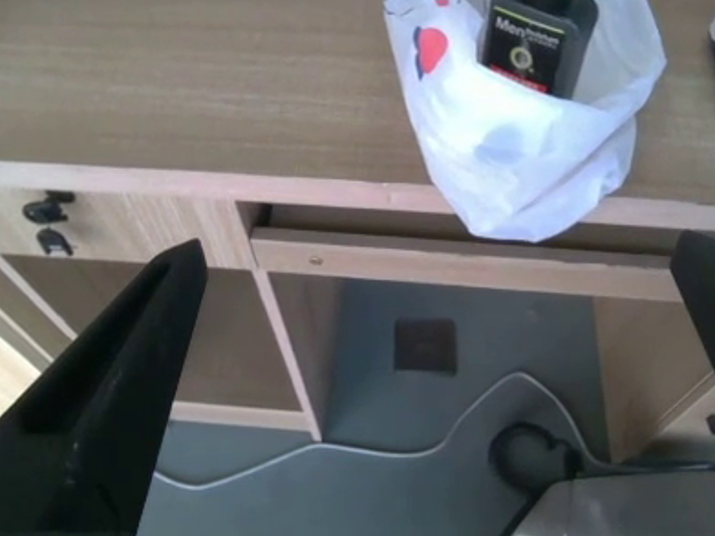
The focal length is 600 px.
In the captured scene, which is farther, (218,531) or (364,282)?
(364,282)

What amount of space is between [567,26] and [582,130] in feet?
0.22

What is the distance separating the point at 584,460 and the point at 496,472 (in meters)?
0.14

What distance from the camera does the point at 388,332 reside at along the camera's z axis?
111.3 cm

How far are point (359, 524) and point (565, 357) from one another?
46.3 centimetres

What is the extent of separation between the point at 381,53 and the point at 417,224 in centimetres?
14.1

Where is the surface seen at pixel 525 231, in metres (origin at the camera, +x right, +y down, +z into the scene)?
(0.104, -0.022, 0.377)

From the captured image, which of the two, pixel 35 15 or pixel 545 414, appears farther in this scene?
pixel 545 414

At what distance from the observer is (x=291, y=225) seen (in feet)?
1.72

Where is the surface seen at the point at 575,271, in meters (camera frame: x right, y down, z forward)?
(0.180, 0.004, 0.499)

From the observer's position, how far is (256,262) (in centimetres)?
53.9

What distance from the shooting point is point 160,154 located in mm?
435

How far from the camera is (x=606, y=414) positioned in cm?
100.0

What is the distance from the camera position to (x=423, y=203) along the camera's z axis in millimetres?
424

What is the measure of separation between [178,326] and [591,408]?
102.3 cm

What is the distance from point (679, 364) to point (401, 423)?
45.1cm

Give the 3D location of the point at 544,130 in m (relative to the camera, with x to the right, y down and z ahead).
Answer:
(0.100, -0.074, 0.327)

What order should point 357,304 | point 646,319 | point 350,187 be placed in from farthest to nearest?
point 357,304
point 646,319
point 350,187

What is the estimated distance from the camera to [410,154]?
43.1 centimetres

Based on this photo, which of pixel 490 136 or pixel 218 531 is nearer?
pixel 490 136

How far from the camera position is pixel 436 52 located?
0.33 meters

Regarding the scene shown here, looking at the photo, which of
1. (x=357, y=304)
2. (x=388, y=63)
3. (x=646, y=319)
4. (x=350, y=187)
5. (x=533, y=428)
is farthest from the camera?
(x=357, y=304)

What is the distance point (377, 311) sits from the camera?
1137mm
